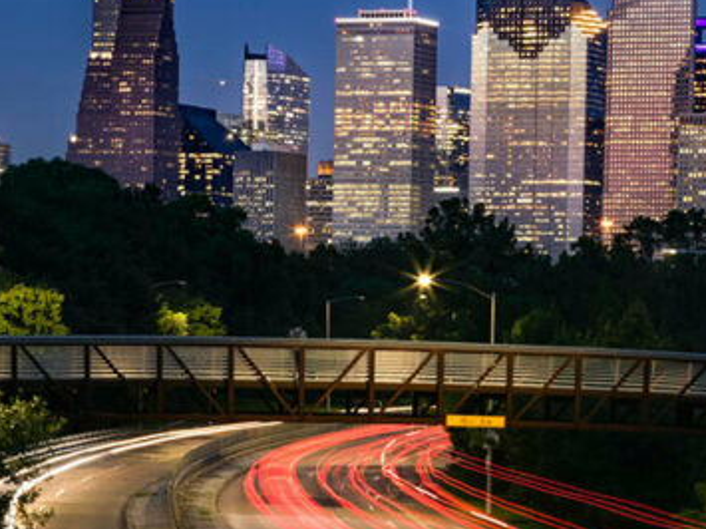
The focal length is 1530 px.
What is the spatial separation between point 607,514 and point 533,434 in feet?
23.1

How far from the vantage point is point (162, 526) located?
212 feet

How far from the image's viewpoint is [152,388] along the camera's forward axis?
198ft

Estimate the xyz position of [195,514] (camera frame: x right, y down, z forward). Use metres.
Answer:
(-7.17, 11.41, 70.06)

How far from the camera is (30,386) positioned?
59.4m

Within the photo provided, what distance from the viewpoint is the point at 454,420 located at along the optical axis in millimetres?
57851

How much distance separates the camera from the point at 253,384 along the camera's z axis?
5830cm

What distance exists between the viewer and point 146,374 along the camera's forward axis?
62533mm

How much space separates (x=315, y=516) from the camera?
2808 inches

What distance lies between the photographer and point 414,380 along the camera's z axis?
61.3 m

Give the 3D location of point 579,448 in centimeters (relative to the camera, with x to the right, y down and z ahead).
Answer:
(1053, 854, 7068)

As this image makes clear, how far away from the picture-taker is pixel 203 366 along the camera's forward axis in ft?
218

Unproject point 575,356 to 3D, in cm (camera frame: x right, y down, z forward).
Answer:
(849, 352, 5801)
